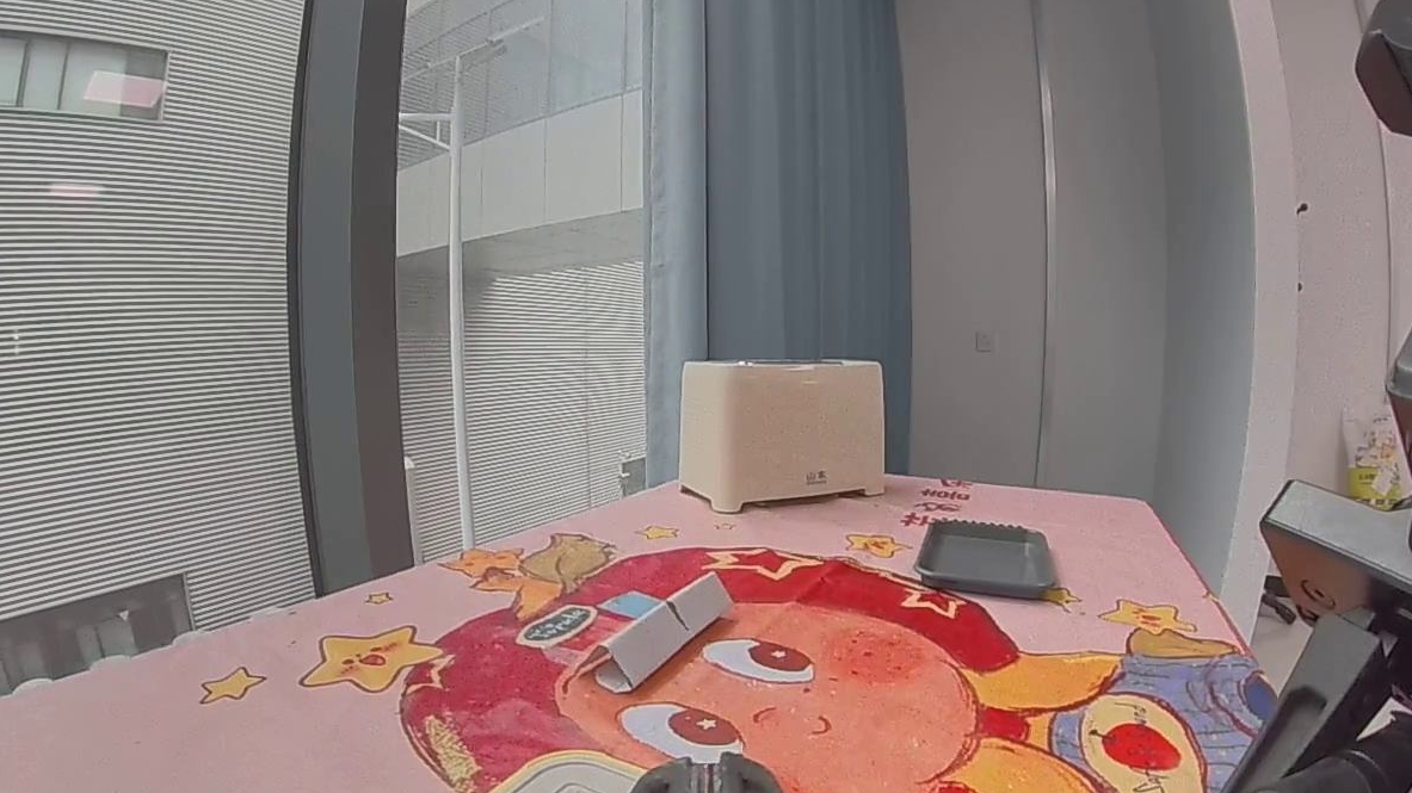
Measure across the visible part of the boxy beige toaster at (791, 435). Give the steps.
True size ~ 24.5 cm
Endpoints: (680, 435), (883, 435)
Apparent size = 883 - 680 = 203 px
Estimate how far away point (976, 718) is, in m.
0.270
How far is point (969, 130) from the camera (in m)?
2.393
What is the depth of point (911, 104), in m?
2.497
